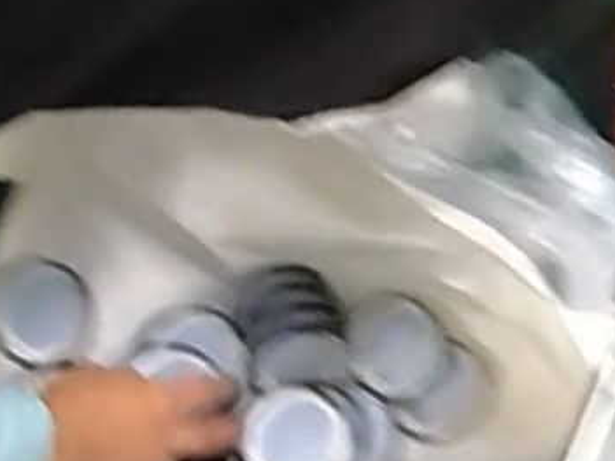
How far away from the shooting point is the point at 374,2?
0.495 meters

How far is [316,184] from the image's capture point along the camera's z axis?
585 mm

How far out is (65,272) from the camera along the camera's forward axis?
2.202 ft

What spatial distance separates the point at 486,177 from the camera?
26.11 inches

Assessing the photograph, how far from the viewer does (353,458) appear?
665 mm

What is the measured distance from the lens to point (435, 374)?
0.687 meters

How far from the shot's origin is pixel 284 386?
68.4 centimetres

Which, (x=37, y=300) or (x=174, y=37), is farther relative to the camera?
(x=37, y=300)

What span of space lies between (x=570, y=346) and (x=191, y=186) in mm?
226

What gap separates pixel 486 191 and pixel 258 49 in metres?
0.210

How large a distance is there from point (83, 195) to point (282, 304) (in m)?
0.141

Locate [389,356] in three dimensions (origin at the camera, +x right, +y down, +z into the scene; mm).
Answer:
(53, 80, 690)

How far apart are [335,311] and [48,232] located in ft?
0.606

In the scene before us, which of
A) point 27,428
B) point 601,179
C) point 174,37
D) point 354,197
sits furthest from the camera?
point 601,179

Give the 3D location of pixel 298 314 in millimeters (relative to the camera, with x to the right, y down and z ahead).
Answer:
(-5, 52, 675)

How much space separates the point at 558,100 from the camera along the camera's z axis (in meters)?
0.641

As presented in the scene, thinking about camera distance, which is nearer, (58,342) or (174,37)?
(174,37)

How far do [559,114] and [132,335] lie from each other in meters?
0.296

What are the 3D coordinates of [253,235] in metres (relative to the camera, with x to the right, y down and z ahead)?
(-0.031, 0.003, 0.618)

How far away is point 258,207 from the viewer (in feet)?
1.993

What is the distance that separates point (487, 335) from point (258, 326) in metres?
0.146

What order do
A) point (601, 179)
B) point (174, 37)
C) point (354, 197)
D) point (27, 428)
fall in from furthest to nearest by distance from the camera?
point (601, 179) → point (354, 197) → point (174, 37) → point (27, 428)

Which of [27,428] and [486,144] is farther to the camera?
[486,144]
